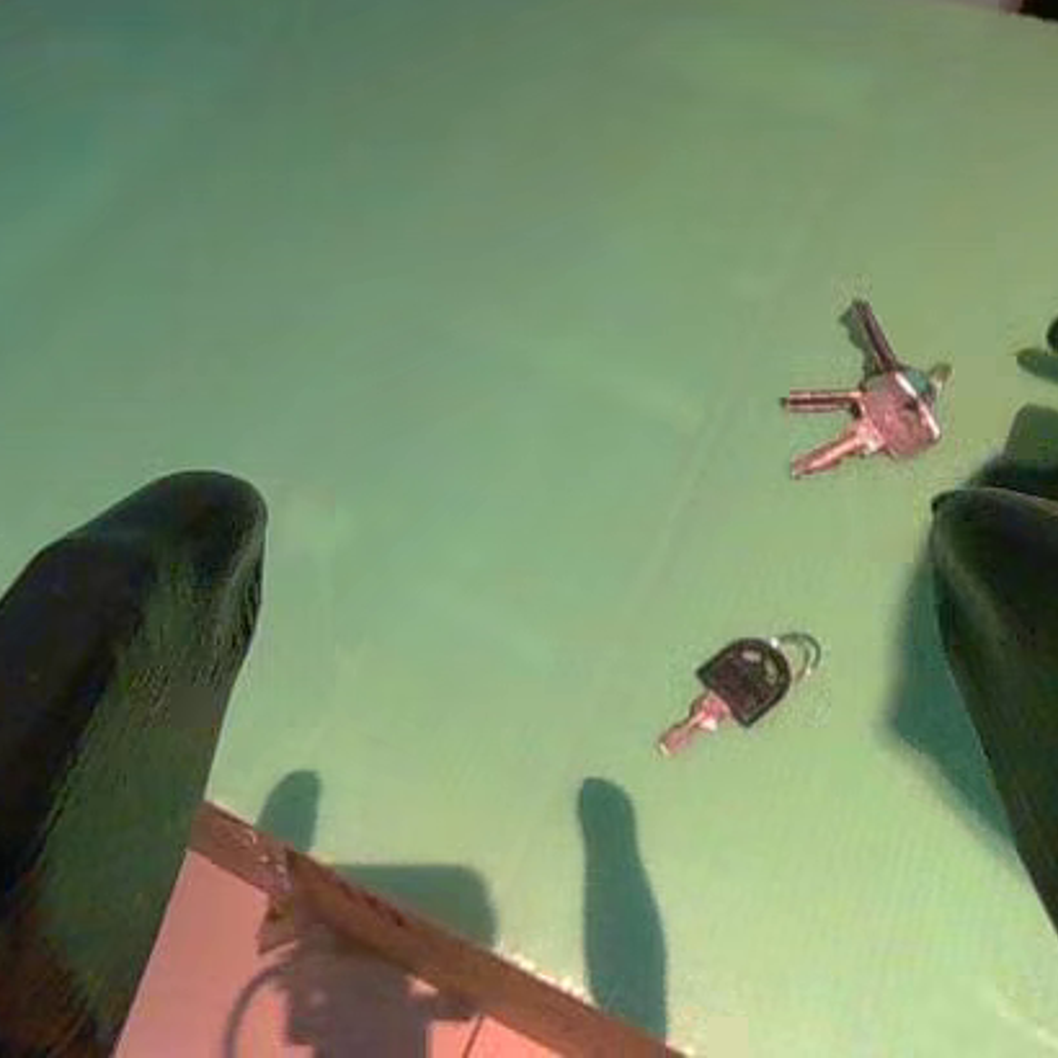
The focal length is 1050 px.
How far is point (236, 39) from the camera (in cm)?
50.7
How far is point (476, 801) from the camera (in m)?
0.273
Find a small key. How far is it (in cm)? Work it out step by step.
Location: (749, 672)
Endpoints: (707, 660), (758, 718)
Size in pixels = √((758 - 707)² + (718 - 660)²) = 77 px
Physical size ≈ 2.0 cm
Depth = focal length × physical size / size in pixels = 1050 × 2.0 / 77 = 27.3 cm
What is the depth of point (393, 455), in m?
0.344
